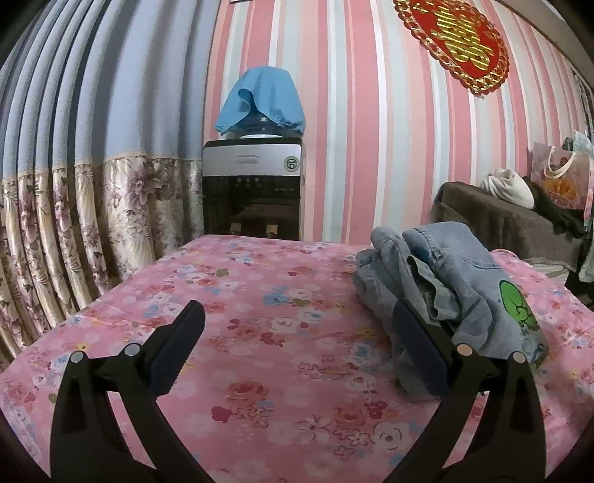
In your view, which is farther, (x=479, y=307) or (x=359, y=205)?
(x=359, y=205)

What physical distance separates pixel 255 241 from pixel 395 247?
0.411 meters

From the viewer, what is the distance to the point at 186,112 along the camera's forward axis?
853 mm

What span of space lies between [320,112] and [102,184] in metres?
0.902

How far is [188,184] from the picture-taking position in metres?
0.965

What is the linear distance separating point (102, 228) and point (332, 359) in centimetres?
64.9

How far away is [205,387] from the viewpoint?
16.7 cm

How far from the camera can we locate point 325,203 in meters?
1.046

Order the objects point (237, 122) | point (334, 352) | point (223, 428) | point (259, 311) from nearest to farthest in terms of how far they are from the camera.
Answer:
point (223, 428)
point (334, 352)
point (259, 311)
point (237, 122)

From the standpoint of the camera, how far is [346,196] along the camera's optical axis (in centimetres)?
102.3

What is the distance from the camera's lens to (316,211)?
1062 mm

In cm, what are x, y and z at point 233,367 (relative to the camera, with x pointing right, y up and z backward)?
(-6.3, -12.9, -19.8)

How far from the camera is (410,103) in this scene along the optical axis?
84.6 cm

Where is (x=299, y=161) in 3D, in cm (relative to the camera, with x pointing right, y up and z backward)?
(1.0, 24.2, -69.5)

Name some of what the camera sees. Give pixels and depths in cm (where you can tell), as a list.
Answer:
- pink striped wall (371, 130): 91.7 cm
- water dispenser (252, 189)
- pink floral bed cover (259, 297): 33.6 cm
- denim garment (445, 275): 20.7 cm
- blue cloth (261, 99): 71.3 cm

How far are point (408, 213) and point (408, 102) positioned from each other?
21.33 inches

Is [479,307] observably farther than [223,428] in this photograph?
Yes

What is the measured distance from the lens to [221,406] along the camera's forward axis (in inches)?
5.89
